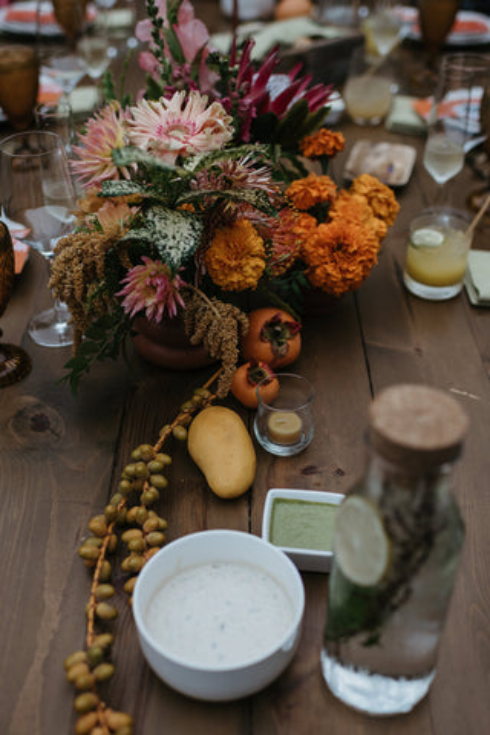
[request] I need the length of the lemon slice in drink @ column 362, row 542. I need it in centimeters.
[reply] 5.9
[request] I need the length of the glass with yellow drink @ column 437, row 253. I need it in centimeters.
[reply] 10.6
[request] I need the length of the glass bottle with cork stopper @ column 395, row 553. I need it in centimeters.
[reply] 21.0
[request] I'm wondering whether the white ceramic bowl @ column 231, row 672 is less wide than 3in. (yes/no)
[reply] no
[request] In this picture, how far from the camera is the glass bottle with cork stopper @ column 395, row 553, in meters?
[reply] 0.661
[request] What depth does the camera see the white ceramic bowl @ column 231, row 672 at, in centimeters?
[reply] 71.5
